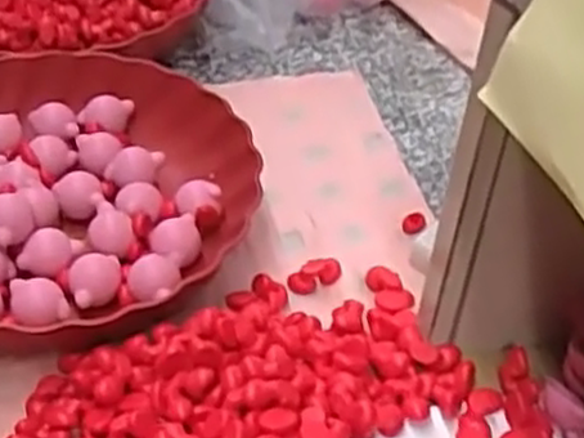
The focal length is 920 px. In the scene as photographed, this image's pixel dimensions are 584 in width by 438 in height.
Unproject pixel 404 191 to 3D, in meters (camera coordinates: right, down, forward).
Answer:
(0.071, -0.017, 0.604)

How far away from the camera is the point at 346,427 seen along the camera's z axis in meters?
0.41

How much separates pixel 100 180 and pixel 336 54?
0.24 m

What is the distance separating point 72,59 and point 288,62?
0.17 m

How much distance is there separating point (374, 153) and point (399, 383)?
0.684 feet

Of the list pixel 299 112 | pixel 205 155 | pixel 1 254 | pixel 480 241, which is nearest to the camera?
pixel 480 241

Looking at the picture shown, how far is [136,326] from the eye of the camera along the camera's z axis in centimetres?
46.0

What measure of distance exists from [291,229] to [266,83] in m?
0.17

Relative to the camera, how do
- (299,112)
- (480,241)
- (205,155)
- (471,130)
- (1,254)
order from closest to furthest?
(471,130), (480,241), (1,254), (205,155), (299,112)

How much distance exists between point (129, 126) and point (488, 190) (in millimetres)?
294

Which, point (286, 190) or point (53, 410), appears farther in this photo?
point (286, 190)

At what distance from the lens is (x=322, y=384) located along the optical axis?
440 mm

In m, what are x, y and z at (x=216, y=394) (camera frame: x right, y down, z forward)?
(-0.035, 0.083, 0.430)

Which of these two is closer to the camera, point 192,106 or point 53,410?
point 53,410

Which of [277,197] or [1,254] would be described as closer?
[1,254]

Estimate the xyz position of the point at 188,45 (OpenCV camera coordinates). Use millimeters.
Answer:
(-81, -134, 720)

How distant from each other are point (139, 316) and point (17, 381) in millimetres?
79

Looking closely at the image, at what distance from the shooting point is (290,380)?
16.74 inches

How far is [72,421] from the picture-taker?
1.435 ft

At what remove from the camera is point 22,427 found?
43.9 cm

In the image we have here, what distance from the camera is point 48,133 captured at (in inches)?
23.77

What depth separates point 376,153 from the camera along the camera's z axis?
24.65 inches

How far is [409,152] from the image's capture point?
0.64 metres
